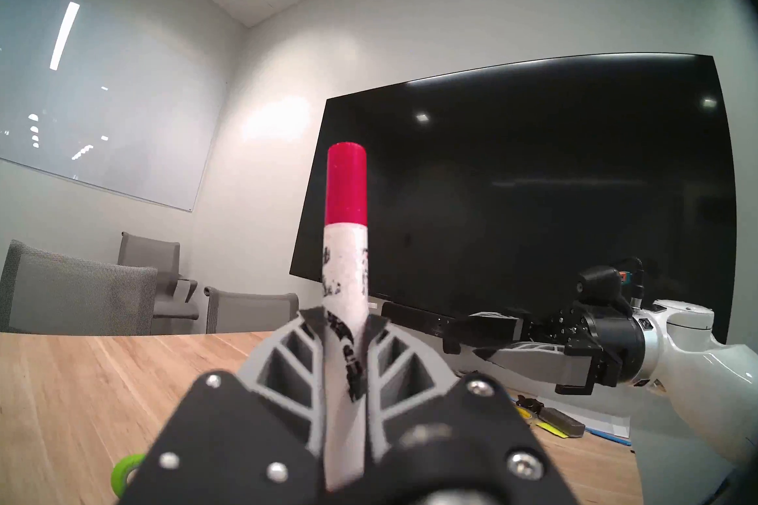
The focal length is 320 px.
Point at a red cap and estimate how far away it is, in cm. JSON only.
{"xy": [345, 157], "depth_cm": 12.3}
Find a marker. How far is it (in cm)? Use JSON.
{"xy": [345, 218], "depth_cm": 11.7}
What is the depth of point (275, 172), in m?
2.019
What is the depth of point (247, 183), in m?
2.183
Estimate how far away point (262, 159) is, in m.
2.133
